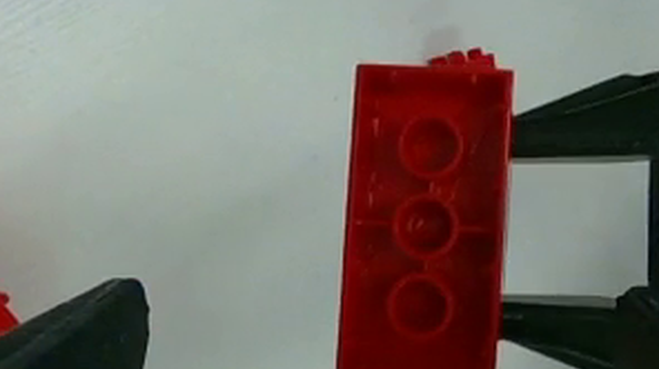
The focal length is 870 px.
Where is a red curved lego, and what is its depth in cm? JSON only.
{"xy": [426, 210], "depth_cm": 17.0}
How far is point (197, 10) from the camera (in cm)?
41.5
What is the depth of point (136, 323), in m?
0.146
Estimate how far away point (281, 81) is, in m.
0.449
